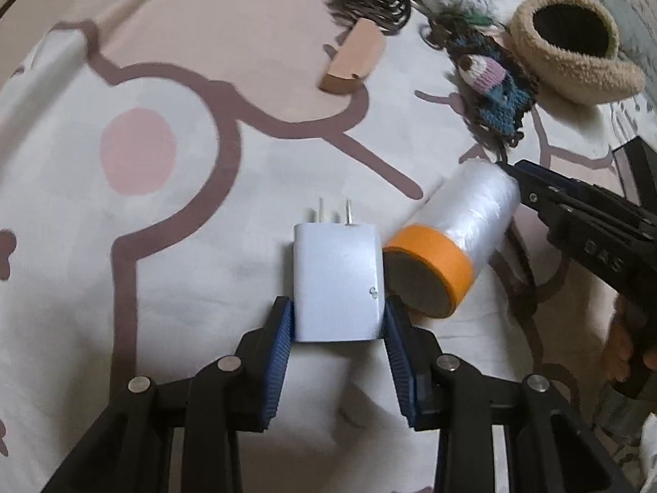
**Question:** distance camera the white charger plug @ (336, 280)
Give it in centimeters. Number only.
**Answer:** 11.3

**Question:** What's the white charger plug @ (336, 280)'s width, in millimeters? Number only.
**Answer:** 34

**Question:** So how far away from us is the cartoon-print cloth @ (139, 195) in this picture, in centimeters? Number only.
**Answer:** 11.5

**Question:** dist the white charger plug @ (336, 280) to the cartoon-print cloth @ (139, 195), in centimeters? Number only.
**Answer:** 9.4

